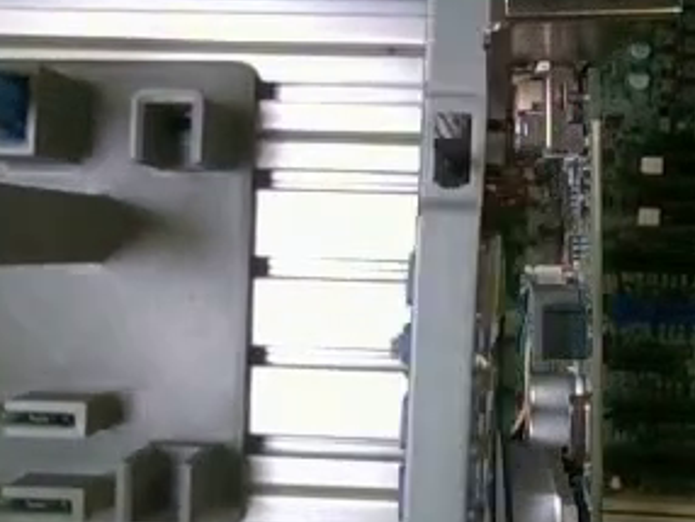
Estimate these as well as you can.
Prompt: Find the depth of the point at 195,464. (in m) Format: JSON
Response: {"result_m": 0.404}

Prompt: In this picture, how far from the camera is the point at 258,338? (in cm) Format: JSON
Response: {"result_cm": 43.6}

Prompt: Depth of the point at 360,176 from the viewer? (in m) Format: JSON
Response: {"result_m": 0.429}

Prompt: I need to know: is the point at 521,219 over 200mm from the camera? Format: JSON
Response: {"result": true}

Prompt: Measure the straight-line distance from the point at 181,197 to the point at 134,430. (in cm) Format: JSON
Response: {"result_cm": 10.4}

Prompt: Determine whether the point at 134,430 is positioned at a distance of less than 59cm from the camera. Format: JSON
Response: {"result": true}

